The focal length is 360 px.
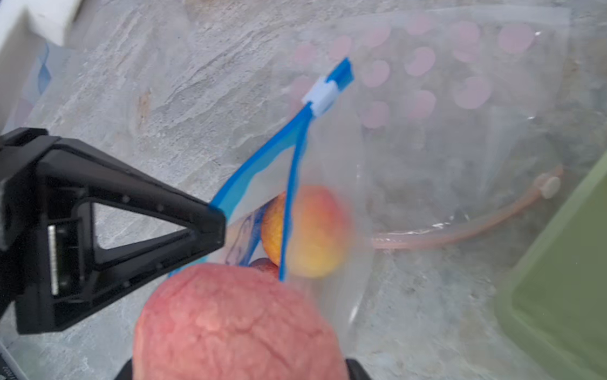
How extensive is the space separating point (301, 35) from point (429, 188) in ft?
0.677

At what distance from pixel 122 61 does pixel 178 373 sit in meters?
0.499

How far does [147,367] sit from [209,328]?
0.050 feet

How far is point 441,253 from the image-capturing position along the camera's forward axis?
0.311m

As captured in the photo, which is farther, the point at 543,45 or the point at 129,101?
the point at 129,101

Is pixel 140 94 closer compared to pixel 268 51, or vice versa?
pixel 268 51

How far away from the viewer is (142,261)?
155mm

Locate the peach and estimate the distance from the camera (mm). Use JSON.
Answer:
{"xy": [238, 355], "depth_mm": 73}

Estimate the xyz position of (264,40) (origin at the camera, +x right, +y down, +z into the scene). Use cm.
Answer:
(-4.8, -16.3, 41.4)

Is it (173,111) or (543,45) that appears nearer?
(543,45)

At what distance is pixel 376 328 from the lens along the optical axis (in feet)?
0.996

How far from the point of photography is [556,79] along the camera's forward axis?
1.088 ft

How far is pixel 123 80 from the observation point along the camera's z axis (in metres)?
0.455

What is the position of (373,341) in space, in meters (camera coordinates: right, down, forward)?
(0.051, 0.110, 0.302)

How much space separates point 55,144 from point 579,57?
38.9 centimetres

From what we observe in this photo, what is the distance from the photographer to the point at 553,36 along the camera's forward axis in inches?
13.39

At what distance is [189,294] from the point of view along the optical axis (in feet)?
0.263

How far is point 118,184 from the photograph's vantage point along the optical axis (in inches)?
5.23
